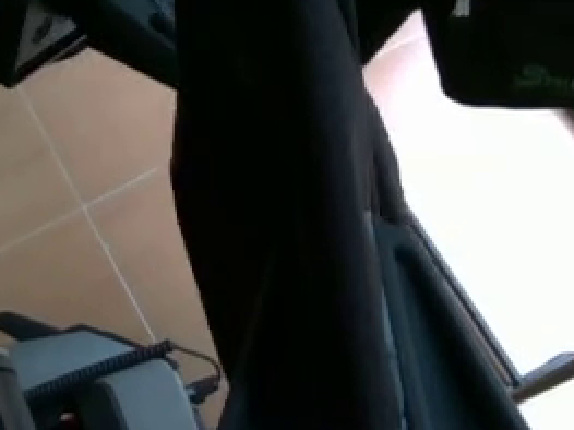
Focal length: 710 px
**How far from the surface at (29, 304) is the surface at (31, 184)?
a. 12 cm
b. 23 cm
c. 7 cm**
b.

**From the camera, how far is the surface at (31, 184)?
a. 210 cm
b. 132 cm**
b.

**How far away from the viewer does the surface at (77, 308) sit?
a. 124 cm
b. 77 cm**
a.

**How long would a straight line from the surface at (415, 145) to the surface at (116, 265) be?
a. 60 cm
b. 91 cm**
a.

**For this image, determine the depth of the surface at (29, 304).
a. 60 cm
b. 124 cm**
b.

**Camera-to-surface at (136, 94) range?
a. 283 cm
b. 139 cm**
b.

